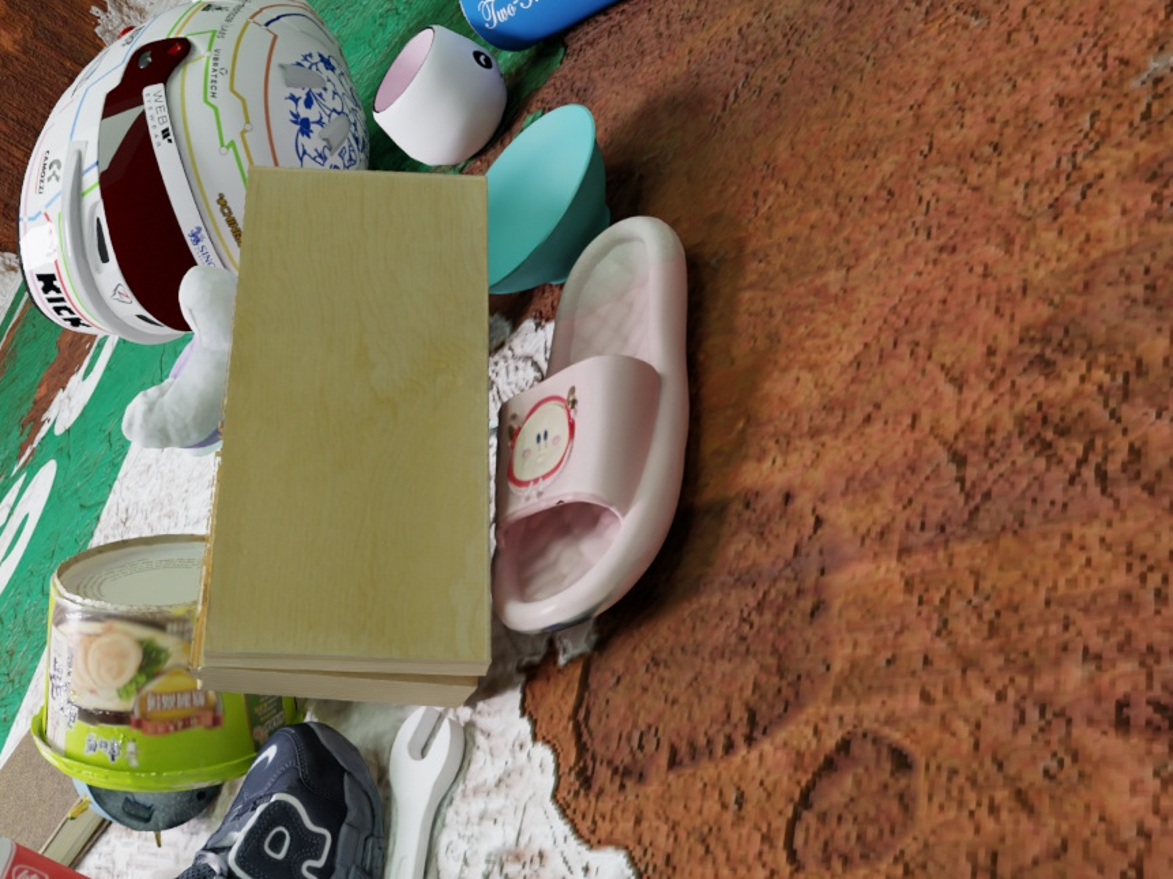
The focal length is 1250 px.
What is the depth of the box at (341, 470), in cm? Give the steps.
Edge pixels: (365, 171), (341, 699)
Physical size across the line of sight ≈ 25.0 cm
Size in pixels = √((365 − 341)² + (699 − 171)²) = 529 px
Distance from the camera = focal length × physical size / size in pixels = 1250 × 25.0 / 529 = 59.1 cm
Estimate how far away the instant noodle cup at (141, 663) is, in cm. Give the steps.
Edge pixels: (33, 717), (302, 717)
Physical size across the line of sight ≈ 14.4 cm
Size in pixels = 302 − 33 = 269 px
Distance from the camera = focal length × physical size / size in pixels = 1250 × 14.4 / 269 = 66.9 cm
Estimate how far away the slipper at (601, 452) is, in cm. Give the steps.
Edge pixels: (601, 233), (590, 618)
Physical size across the line of sight ≈ 17.5 cm
Size in pixels = √((601 − 590)² + (618 − 233)²) = 385 px
Distance from the camera = focal length × physical size / size in pixels = 1250 × 17.5 / 385 = 56.8 cm
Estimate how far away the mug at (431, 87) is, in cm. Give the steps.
Edge pixels: (479, 44), (406, 154)
Physical size across the line of sight ≈ 9.5 cm
Size in pixels = √((479 − 406)² + (154 − 44)²) = 132 px
Distance from the camera = focal length × physical size / size in pixels = 1250 × 9.5 / 132 = 90.0 cm
